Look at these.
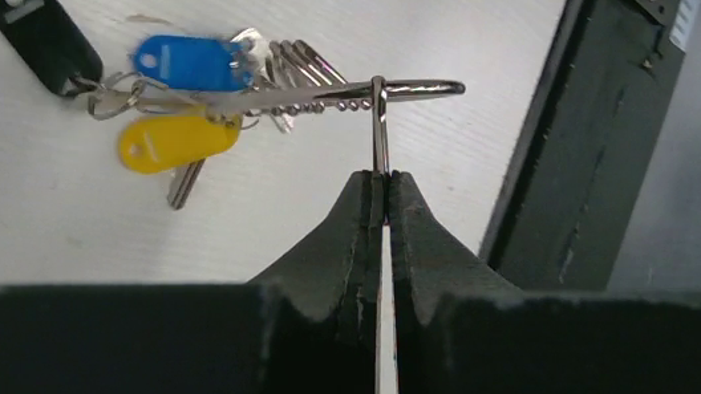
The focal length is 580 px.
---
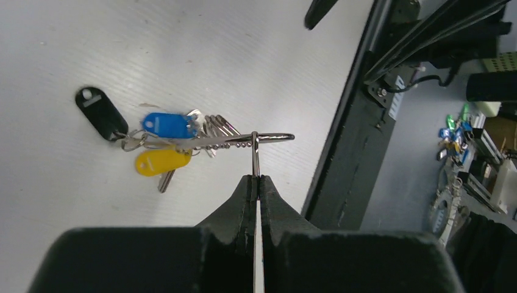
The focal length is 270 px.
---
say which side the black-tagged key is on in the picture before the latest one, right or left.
left
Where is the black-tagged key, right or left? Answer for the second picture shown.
left
